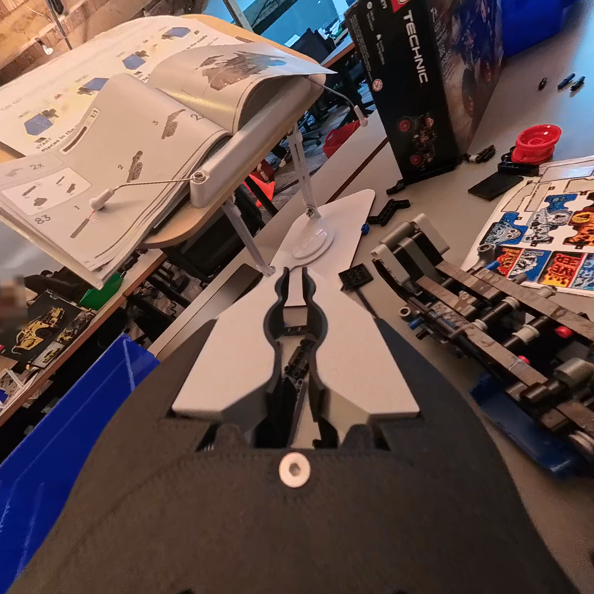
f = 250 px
Input: For my depth test, please say which of the spot at (x=324, y=189) and the spot at (x=230, y=246) is the farther object.
Output: spot at (x=230, y=246)
Input: depth check: the spot at (x=88, y=239) vs the spot at (x=218, y=280), which is farther
Output: spot at (x=218, y=280)
Input: camera to the spot at (x=359, y=283) distance pls
(Unit: centimetres) No need to be exact.
Output: 27
Input: For my depth test, please say which of the spot at (x=518, y=362) and the spot at (x=587, y=103) is the farther object.
Output: spot at (x=587, y=103)
Input: In three-dimensional space, how far apart are the spot at (x=230, y=246) and the spot at (x=88, y=239)? (Unit: centimetres) No need to be exact.
Output: 122
Input: Could you tell me how far apart the spot at (x=359, y=283) and the spot at (x=218, y=280) really are? (Unit: centimetres) No need to be exact.
Output: 36
Input: I'm wondering how far the spot at (x=518, y=362) is from the spot at (x=587, y=103). (Unit: centimetres) No need to be exact.
Output: 32
